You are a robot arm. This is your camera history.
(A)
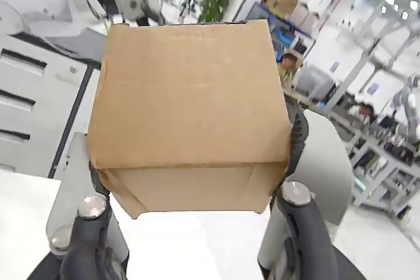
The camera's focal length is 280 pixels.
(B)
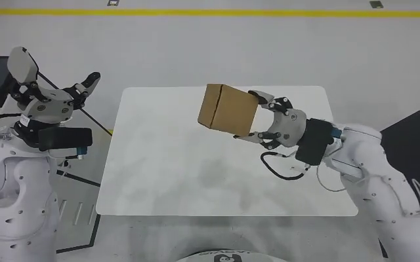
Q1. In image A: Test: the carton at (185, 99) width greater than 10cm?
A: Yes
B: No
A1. B

